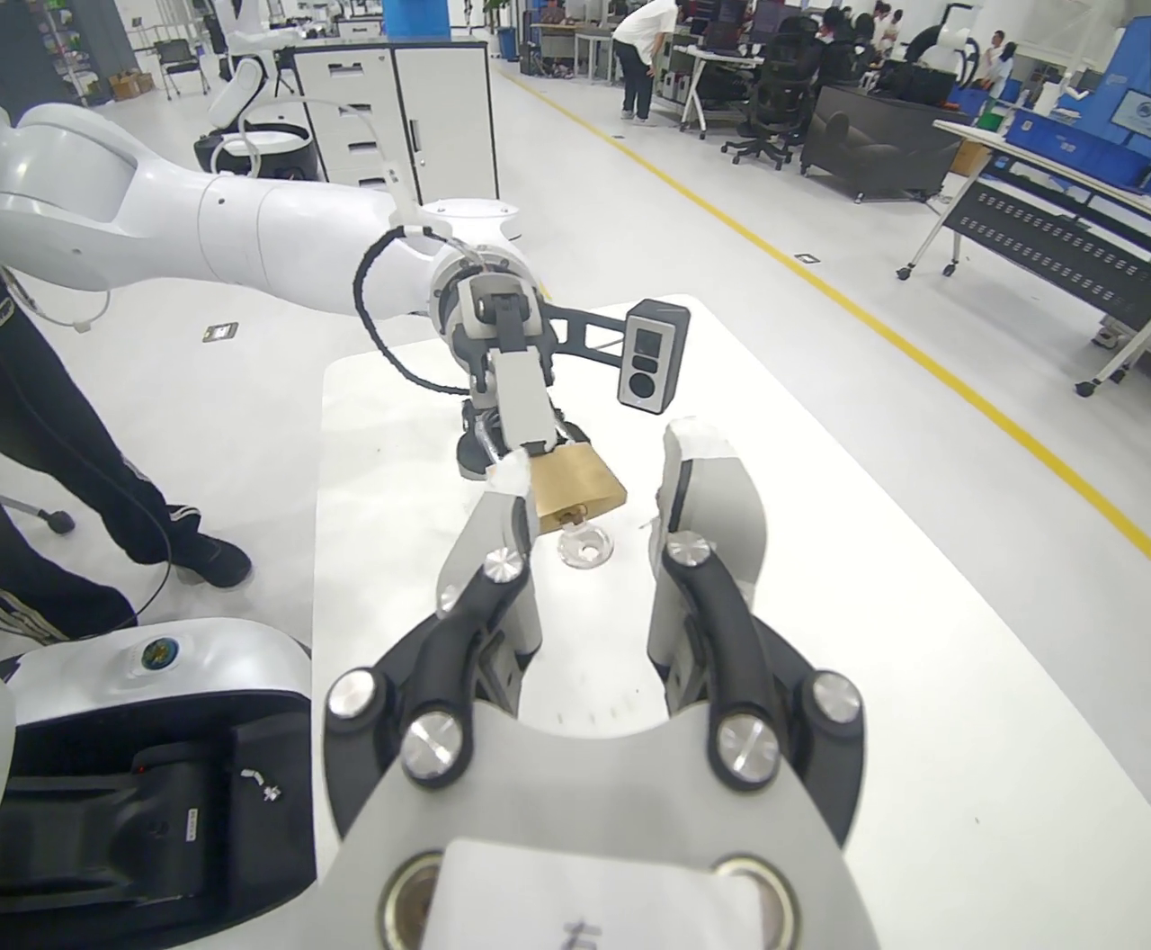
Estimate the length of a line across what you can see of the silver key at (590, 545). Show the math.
Real size ≈ 5.6 cm
Endpoints: (557, 545), (613, 545)
Size in pixels = 613 - 557 = 56 px
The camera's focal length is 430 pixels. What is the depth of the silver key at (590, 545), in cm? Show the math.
Depth = focal length · real size / size in pixels = 430 · 5.6 / 56 = 43.0 cm
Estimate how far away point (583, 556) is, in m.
0.413
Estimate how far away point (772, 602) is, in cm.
38.6
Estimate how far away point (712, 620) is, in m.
0.079
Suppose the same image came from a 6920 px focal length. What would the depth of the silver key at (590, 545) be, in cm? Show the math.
Depth = focal length · real size / size in pixels = 6920 · 5.6 / 56 = 692.0 cm
